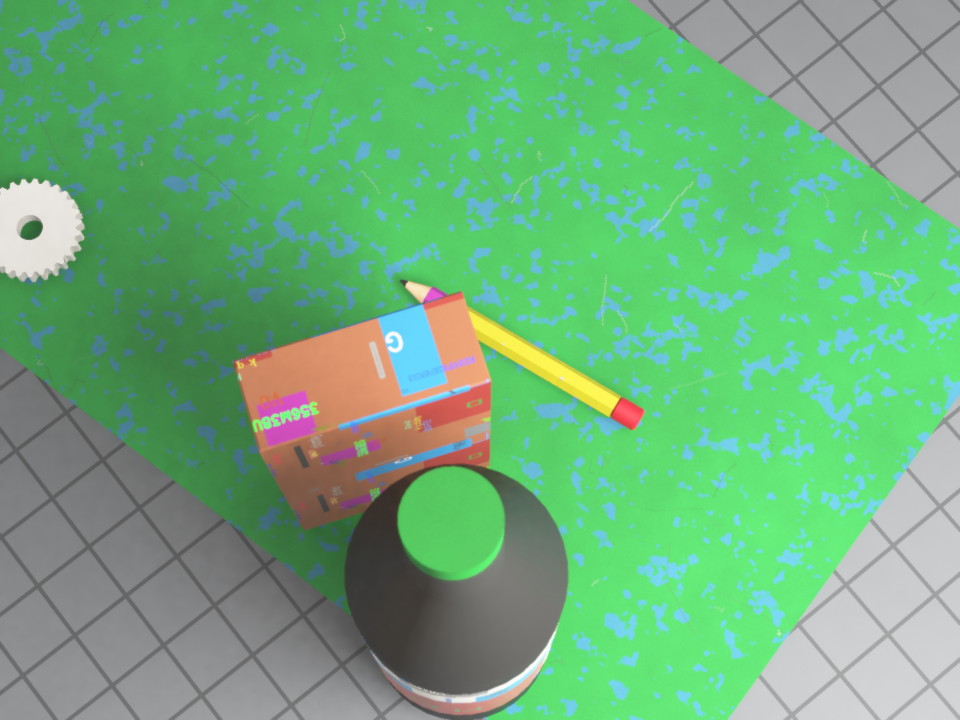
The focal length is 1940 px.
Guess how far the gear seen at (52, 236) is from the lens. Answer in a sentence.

The distance between the lens and the gear seen at (52, 236) is 871 mm.

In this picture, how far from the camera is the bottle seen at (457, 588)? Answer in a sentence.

The z-distance from the camera to the bottle seen at (457, 588) is 576 mm.

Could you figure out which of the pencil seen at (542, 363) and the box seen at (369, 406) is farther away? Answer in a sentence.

Comparing the box seen at (369, 406) and the pencil seen at (542, 363), the more distant object is the pencil.

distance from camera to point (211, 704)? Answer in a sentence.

The depth at point (211, 704) is 830 mm.

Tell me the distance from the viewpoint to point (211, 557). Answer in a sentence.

The distance from the camera to point (211, 557) is 845 mm.

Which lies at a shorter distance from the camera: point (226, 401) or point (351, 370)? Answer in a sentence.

Out of point (226, 401) and point (351, 370), closest to the camera is point (351, 370).

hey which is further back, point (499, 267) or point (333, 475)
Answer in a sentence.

Ranking point (499, 267) and point (333, 475) by depth, the farther comes out as point (499, 267).

